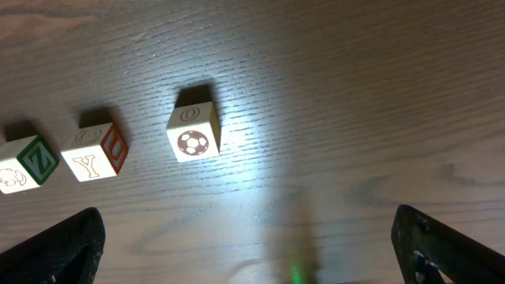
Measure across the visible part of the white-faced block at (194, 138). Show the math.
Real size ≈ 3.8 cm
Edge pixels: (189, 106), (198, 158)
Size in the image = sqrt((198 - 189)^2 + (158 - 106)^2) = 53 px
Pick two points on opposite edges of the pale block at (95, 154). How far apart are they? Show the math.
Real size ≈ 3.9 cm
Edge pixels: (90, 127), (100, 178)
Size in the image = sqrt((100 - 90)^2 + (178 - 127)^2) = 52 px
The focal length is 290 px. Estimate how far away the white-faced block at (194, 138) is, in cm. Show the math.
Depth = focal length * real size / size in the image = 290 * 3.8 / 53 = 20.8 cm
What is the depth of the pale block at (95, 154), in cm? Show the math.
Depth = focal length * real size / size in the image = 290 * 3.9 / 52 = 21.8 cm
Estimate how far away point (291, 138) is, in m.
0.23
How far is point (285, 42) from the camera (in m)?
0.19
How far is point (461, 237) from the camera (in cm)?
7.3
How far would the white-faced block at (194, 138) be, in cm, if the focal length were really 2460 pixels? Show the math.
Depth = focal length * real size / size in the image = 2460 * 3.8 / 53 = 176.4 cm
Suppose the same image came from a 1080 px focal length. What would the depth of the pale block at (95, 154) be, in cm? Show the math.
Depth = focal length * real size / size in the image = 1080 * 3.9 / 52 = 81.0 cm
